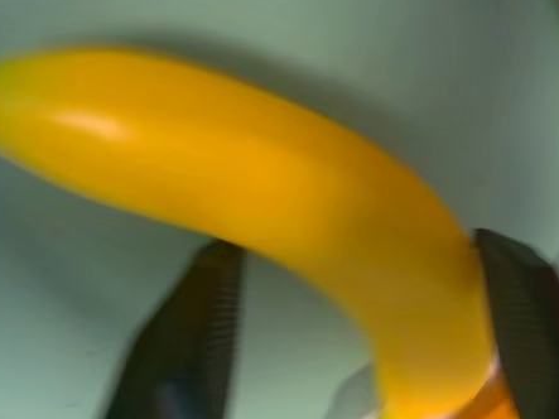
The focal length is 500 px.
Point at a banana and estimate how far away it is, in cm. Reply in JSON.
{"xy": [265, 191], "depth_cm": 10.0}
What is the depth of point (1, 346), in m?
0.121
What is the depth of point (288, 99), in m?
0.120
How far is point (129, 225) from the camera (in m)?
0.123
